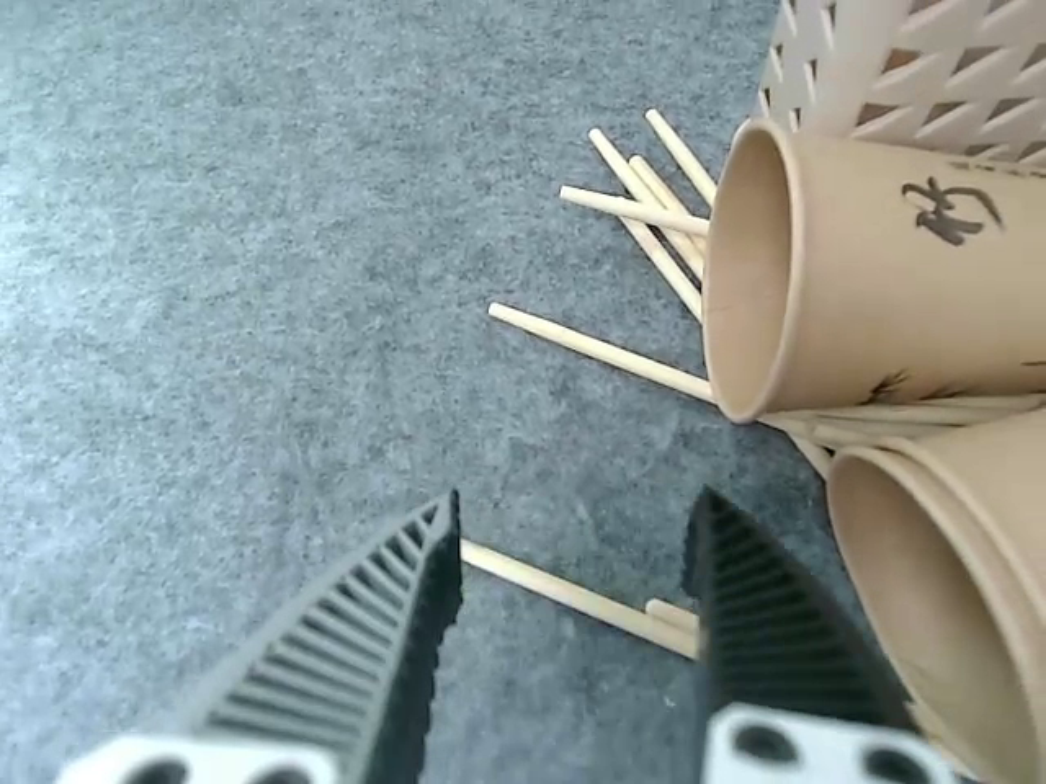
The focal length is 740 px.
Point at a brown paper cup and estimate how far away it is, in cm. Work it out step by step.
Position in the image: (876, 273)
Edges: (875, 146), (875, 400)
Size in the image = 400 - 146 = 254 px
Physical size ~ 5.8 cm
Distance from the camera = focal length * physical size / size in the image = 740 * 5.8 / 254 = 16.9 cm
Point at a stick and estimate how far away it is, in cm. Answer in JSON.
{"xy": [549, 587], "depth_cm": 19.5}
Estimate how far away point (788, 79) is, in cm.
21.1
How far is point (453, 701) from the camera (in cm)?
18.8
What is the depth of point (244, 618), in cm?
20.0
